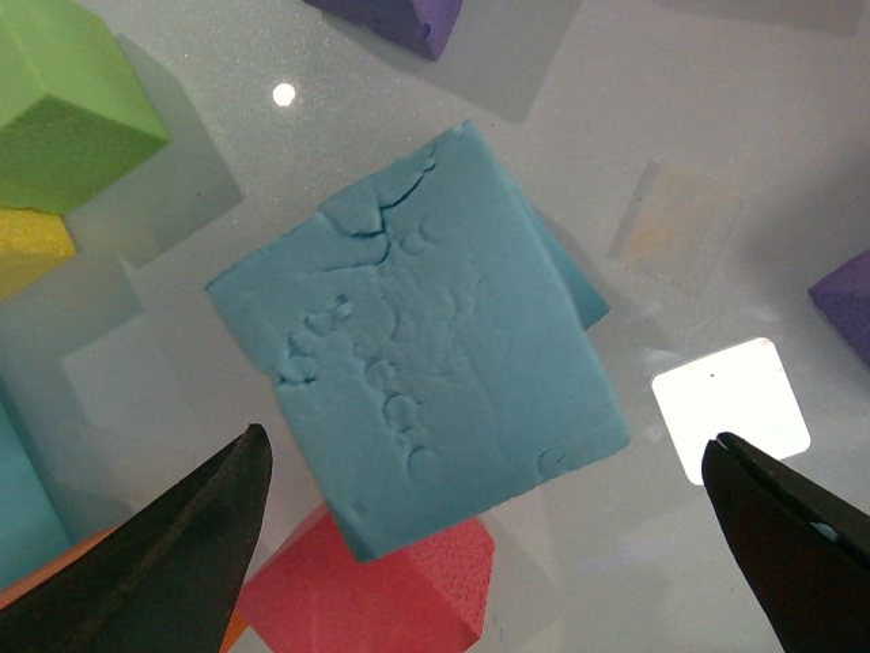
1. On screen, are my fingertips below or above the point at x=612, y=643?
above
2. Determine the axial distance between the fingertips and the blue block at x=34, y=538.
about 85 mm
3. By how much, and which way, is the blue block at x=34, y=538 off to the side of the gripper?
left by 186 mm
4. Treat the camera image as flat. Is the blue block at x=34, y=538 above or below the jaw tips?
below
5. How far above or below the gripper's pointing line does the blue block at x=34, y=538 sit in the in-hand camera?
down by 129 mm
